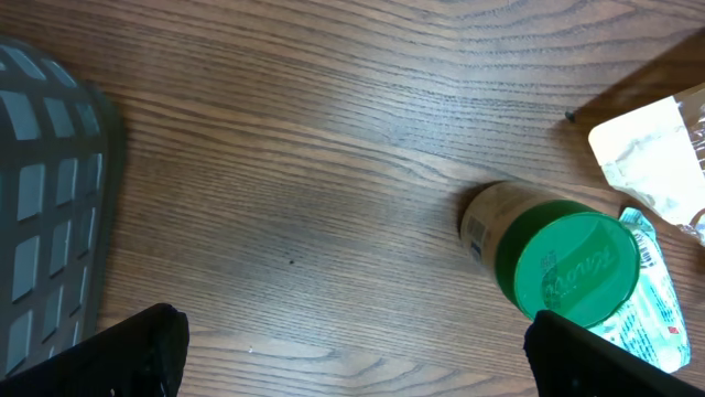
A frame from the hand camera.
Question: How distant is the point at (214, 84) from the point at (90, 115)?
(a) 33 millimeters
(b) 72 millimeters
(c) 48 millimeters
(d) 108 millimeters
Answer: b

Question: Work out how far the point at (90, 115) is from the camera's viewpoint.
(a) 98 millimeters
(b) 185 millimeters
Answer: b

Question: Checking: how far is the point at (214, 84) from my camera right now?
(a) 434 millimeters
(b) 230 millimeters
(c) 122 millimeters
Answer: b

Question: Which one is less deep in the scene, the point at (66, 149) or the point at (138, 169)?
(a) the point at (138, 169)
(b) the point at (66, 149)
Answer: b

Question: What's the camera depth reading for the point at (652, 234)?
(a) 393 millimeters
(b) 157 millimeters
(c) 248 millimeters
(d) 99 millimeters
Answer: c

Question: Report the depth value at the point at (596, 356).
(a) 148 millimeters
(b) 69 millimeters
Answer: b

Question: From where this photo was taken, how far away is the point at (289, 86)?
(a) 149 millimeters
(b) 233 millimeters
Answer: b

